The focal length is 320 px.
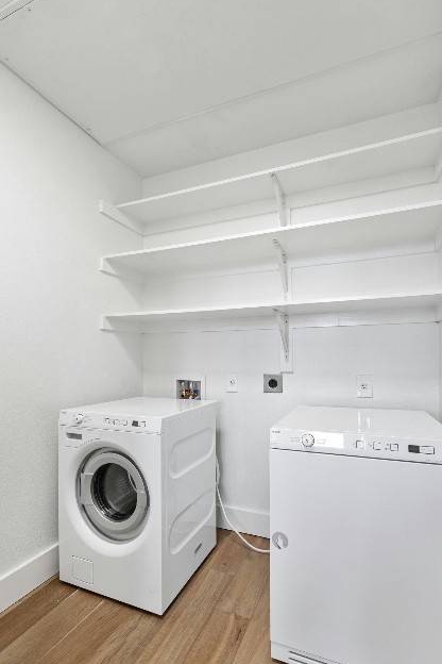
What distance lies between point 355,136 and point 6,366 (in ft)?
6.35

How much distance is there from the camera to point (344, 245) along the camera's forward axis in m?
1.61

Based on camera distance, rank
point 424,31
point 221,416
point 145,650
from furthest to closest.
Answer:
point 221,416, point 424,31, point 145,650

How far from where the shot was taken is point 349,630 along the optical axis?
86 centimetres

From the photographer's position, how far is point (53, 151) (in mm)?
1653

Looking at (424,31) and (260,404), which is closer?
(424,31)

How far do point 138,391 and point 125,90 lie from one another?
1.56 m

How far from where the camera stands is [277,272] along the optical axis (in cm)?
178

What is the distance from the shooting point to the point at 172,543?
1.23 meters

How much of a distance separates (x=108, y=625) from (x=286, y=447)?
990 mm

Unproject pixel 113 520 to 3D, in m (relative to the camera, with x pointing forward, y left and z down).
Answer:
(1.33, 0.46, 0.83)

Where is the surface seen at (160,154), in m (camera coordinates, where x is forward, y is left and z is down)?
(1.98, 0.34, -1.02)

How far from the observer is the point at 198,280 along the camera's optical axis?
6.58 feet

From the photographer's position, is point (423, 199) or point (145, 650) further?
point (423, 199)

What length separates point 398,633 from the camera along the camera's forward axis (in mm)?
800

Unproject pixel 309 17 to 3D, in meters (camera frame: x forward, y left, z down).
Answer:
(1.21, -0.32, -1.09)

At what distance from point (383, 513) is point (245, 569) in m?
0.90

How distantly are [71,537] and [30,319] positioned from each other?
973 millimetres

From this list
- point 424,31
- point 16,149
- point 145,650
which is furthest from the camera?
point 16,149

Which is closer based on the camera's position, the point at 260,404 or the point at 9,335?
the point at 9,335

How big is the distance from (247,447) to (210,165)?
1675 millimetres

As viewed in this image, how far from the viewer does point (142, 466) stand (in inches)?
47.6

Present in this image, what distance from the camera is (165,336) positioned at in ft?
6.82
